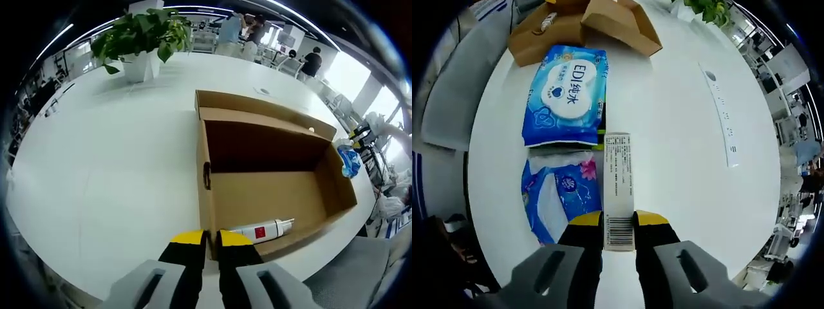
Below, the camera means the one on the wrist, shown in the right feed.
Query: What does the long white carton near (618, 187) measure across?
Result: 27 mm.
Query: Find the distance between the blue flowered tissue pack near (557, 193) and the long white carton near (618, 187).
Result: 64 mm.
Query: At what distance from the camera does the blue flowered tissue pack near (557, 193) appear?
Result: 125 mm.
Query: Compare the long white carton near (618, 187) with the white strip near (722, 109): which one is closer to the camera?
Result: The long white carton.
